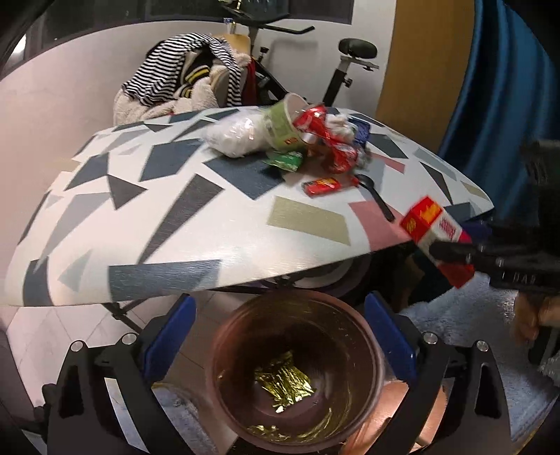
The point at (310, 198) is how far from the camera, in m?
In this image, the depth of the point at (310, 198) is roughly 0.255 meters.

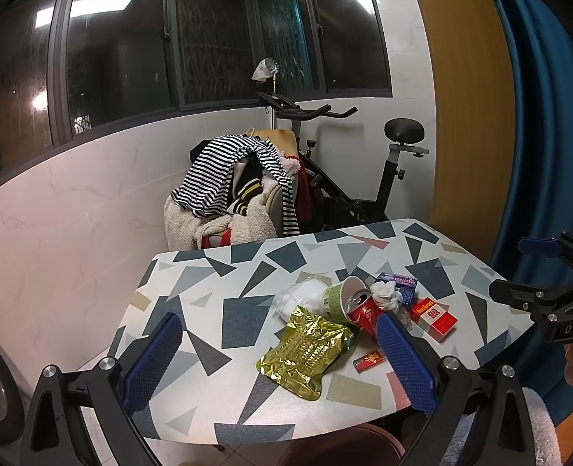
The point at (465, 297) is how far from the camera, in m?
In this image, the depth of the point at (465, 297) is roughly 0.416 meters.

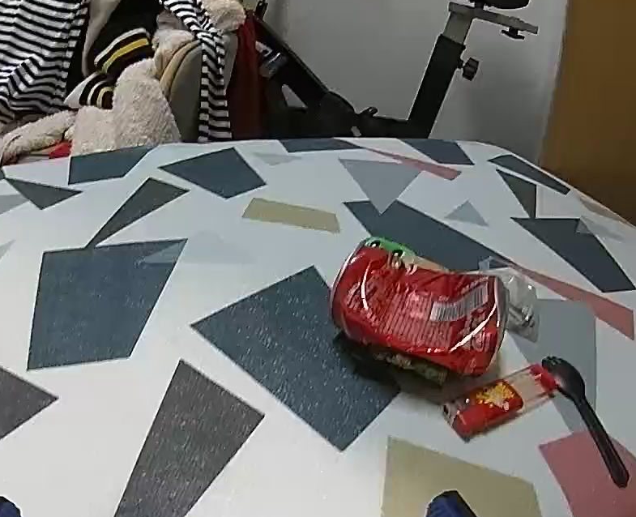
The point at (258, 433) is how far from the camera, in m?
In this image, the depth of the point at (258, 433) is roughly 0.232 meters.

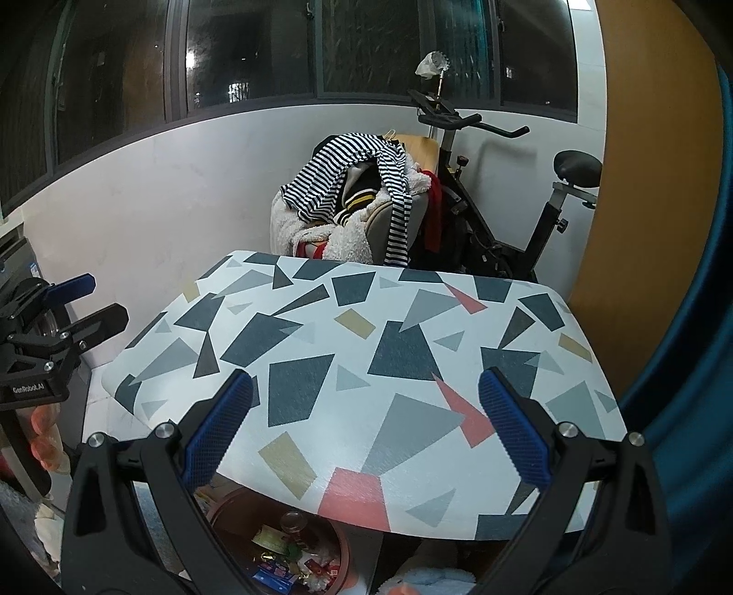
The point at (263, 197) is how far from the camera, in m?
In this image, the depth of the point at (263, 197) is roughly 1.196 meters.

